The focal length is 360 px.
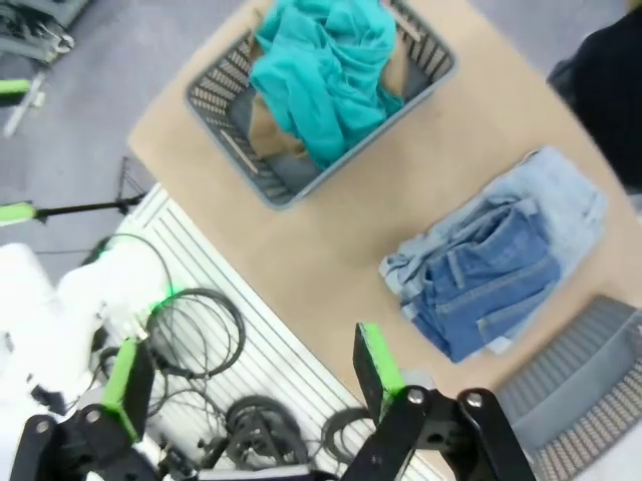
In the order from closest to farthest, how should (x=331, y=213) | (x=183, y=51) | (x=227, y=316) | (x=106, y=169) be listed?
(x=331, y=213), (x=227, y=316), (x=183, y=51), (x=106, y=169)

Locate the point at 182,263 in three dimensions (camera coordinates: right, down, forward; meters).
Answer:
(-0.312, 0.032, 0.771)

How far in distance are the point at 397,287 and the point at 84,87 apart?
6.329ft

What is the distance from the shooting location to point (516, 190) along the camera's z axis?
471 millimetres

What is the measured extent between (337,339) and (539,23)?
1.574 metres

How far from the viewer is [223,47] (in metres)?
0.544

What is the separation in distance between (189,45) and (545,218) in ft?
5.267

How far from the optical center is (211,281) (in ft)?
2.512

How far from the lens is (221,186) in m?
0.580

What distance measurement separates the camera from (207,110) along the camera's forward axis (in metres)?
0.483

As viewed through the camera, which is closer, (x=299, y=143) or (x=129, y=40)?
(x=299, y=143)

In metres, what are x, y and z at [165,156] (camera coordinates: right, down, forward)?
(-0.277, -0.162, 0.587)

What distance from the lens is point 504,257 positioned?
448mm

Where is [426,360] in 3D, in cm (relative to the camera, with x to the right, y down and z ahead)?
(17.5, 18.6, 57.1)

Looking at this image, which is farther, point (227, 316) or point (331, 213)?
point (227, 316)

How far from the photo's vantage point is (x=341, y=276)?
0.572m

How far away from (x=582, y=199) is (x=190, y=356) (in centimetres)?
85.5

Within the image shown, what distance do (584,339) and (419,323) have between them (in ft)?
0.910

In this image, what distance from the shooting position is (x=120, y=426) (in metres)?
0.083

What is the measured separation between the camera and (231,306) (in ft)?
2.499

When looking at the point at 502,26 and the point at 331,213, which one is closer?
the point at 331,213

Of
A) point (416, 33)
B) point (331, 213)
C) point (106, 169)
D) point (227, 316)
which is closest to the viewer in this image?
point (416, 33)

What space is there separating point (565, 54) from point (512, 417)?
4.993 feet
